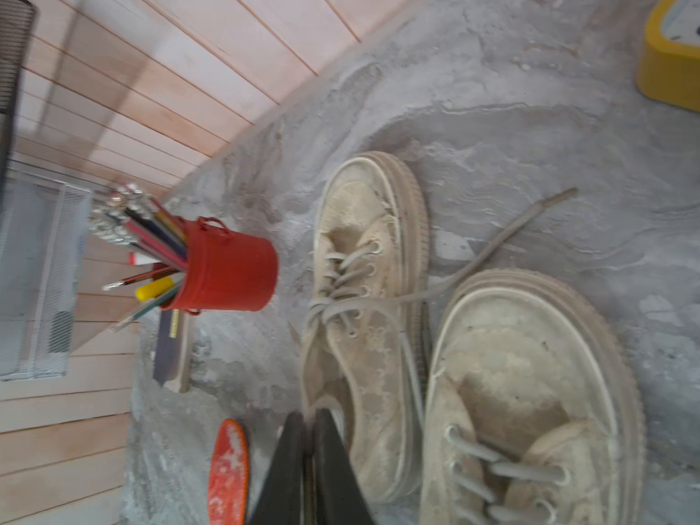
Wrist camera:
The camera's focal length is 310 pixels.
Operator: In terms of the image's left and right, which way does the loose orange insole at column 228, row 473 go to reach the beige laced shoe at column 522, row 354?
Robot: right
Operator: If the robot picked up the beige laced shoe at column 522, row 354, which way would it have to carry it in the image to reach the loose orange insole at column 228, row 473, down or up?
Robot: down
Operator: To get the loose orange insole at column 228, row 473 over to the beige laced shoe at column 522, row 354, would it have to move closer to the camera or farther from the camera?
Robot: closer
